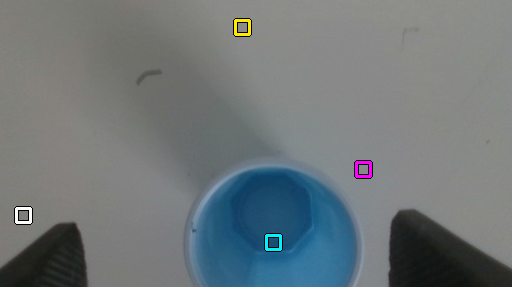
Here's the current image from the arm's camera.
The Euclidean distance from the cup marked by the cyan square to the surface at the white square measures 14.4 centimetres.
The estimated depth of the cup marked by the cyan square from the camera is 27.4 centimetres.
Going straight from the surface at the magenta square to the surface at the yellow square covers 10.4 centimetres.
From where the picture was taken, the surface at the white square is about 28.5 centimetres away.
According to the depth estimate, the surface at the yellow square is 28.2 centimetres from the camera.
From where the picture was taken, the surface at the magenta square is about 27.8 centimetres away.
